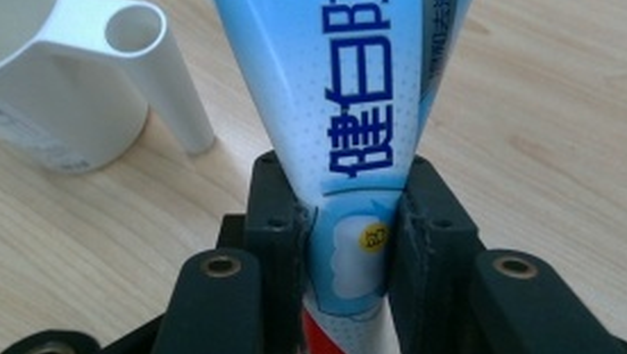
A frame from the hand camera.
depth from camera for the tube near (325,55)
In millimeters, please.
Answer: 74 mm from the camera.
Estimate depth: the surface at (482,212). In millimeters, please.
Answer: I'd estimate 236 mm.
nearer the camera? the surface at (387,19) or the surface at (471,141)
Answer: The surface at (387,19) is closer to the camera.
